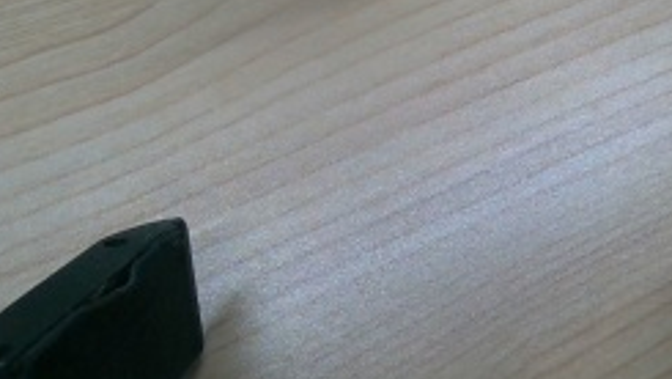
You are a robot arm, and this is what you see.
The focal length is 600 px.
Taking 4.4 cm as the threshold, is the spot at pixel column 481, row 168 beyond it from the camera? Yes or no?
Yes
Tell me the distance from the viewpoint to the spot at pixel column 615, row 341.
Estimated at 9.2 cm.
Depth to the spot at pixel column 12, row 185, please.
12.0 cm.
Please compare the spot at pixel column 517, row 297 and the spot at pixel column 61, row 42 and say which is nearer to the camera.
It's the spot at pixel column 517, row 297.
